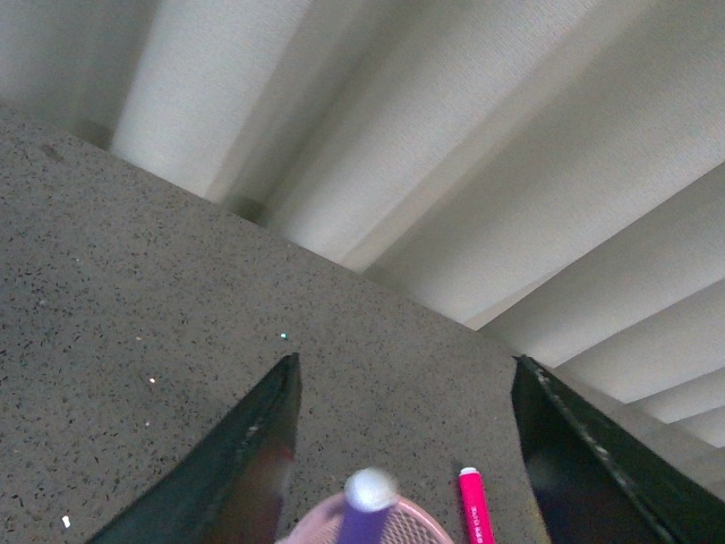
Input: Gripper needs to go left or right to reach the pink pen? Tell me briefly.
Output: Easy: right.
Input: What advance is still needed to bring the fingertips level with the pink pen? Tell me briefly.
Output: Roughly 13.2 centimetres.
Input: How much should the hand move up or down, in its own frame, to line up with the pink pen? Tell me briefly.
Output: It's 22.5 centimetres down.
